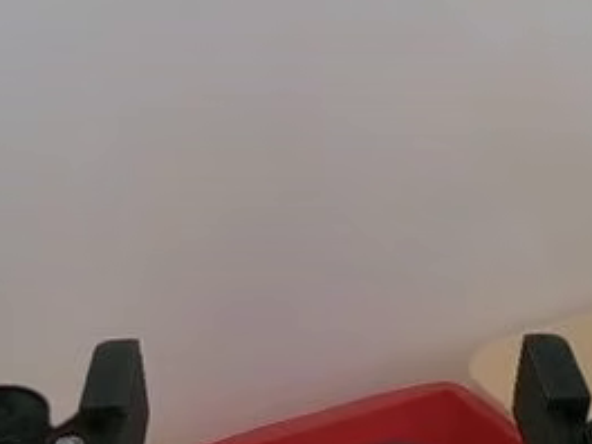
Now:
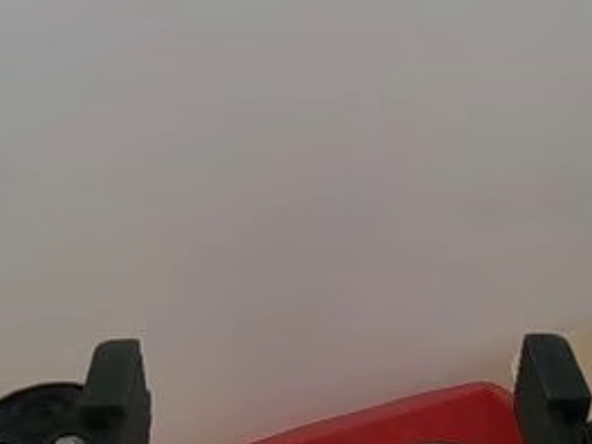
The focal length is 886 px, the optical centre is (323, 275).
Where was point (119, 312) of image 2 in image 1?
[69, 311]
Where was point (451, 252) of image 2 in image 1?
[412, 249]
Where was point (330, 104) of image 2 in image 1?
[289, 97]
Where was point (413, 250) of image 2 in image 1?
[374, 247]
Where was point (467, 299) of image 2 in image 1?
[428, 297]
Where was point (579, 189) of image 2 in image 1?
[542, 186]
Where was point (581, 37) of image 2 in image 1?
[545, 32]
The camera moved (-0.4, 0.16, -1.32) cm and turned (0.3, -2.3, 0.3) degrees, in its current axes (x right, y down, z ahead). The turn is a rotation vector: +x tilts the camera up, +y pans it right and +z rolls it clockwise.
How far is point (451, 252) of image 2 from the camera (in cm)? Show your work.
Same point in image 1: (412, 249)
Lens distortion: small
Without the rotation = (412, 249) rotated by (-0.3, 2.3, -0.3) degrees = (448, 253)
Disparity in x = 448 - 451 = -3 px, too small to triangulate
Depth ≈ 58.4 cm
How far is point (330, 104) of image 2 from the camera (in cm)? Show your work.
Same point in image 1: (289, 97)
Lens distortion: small
Without the rotation = (289, 97) rotated by (-0.3, 2.3, -0.3) degrees = (324, 102)
Disparity in x = 324 - 330 = -6 px, too small to triangulate
Depth ≈ 50.7 cm
